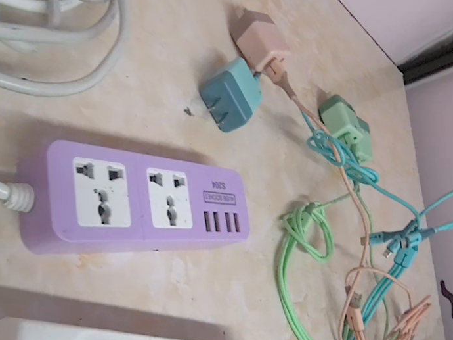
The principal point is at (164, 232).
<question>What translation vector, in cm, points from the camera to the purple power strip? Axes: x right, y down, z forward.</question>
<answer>[-3.1, -0.9, 23.6]</answer>
